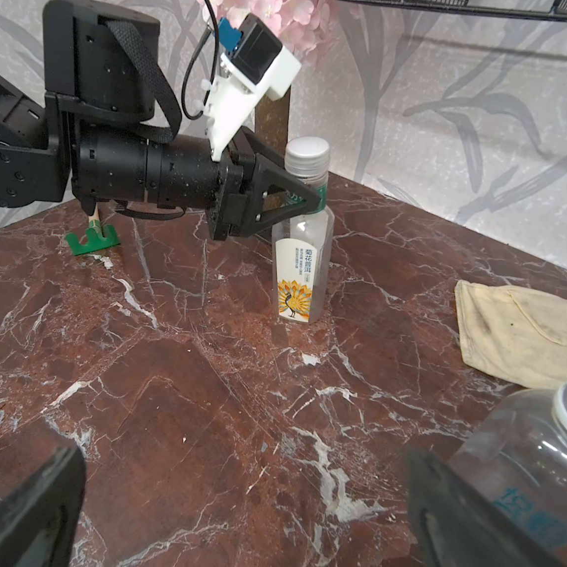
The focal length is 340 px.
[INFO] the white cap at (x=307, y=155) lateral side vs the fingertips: Right.
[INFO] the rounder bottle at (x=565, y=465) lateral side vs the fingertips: Right.
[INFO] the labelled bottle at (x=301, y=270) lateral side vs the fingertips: Right.
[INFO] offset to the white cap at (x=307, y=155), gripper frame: 56 millimetres to the right, 42 millimetres up, 244 millimetres forward.
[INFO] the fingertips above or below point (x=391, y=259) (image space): Below.
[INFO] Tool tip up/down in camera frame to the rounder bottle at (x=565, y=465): Down.
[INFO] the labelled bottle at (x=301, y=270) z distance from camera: 360 millimetres.
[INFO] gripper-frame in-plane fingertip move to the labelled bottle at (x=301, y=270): 62 millimetres to the right, 71 millimetres down.
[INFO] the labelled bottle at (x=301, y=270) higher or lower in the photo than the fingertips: Higher.
